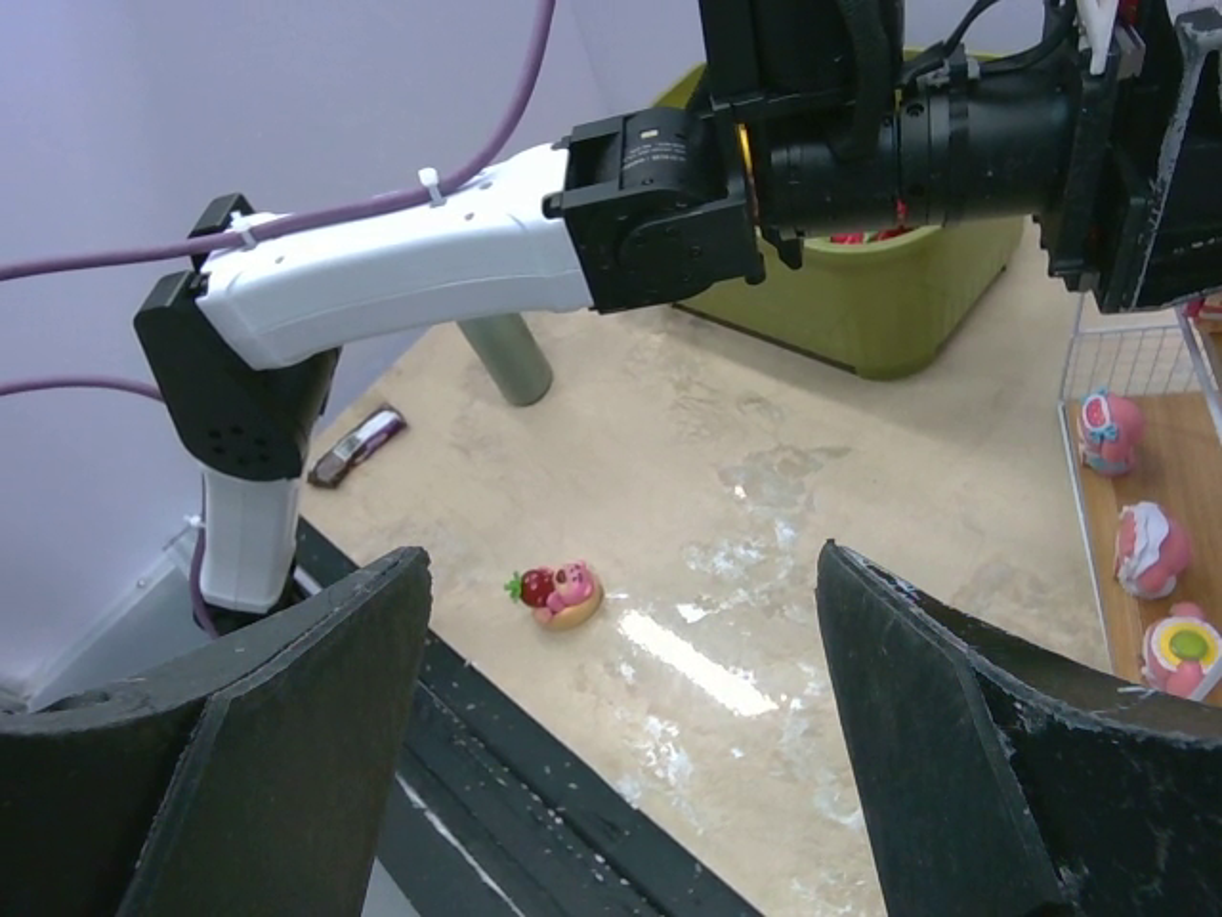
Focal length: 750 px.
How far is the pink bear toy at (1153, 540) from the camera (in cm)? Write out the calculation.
True span ≈ 6.1 cm
Edge pixels: (1153, 503), (1153, 598)
Span in pixels = 598 - 503 = 95 px
Depth = focal length × true span / span in pixels = 750 × 6.1 / 95 = 48.2 cm
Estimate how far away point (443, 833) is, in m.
0.554
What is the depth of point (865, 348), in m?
0.648
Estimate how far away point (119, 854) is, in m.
0.062
